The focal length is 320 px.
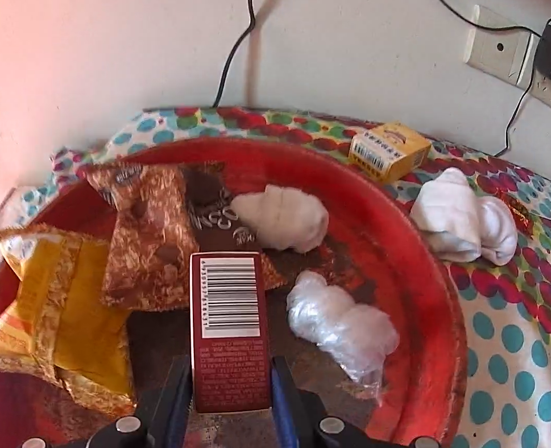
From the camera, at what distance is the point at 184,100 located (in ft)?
1.303

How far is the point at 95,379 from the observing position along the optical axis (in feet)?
0.427

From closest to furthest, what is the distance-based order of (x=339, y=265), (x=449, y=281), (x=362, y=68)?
(x=449, y=281)
(x=339, y=265)
(x=362, y=68)

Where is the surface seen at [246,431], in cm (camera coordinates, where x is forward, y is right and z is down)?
(15.2, -1.3, 11.6)

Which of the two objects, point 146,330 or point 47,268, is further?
point 146,330

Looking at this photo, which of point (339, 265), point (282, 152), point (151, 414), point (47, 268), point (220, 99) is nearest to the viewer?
point (151, 414)

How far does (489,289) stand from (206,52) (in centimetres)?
39.2

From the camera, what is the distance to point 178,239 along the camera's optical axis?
172 mm

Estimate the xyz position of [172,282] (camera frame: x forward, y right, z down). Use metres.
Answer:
(0.165, -0.056, 0.031)

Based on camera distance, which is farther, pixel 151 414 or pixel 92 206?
pixel 92 206

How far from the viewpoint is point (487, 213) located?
229 millimetres

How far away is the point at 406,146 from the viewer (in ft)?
1.000

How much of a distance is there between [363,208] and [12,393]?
298mm

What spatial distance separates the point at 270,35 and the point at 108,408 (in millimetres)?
389

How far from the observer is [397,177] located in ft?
1.007

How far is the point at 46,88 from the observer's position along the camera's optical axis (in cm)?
36.6

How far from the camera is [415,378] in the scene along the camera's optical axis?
0.177 m

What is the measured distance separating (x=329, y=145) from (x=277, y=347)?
0.233 meters

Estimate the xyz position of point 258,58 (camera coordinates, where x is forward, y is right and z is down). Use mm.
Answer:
(352, -14, -204)

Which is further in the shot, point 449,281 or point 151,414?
point 449,281

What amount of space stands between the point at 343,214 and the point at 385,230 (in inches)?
1.58

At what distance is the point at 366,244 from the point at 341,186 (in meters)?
0.050

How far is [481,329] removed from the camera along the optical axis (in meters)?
0.205
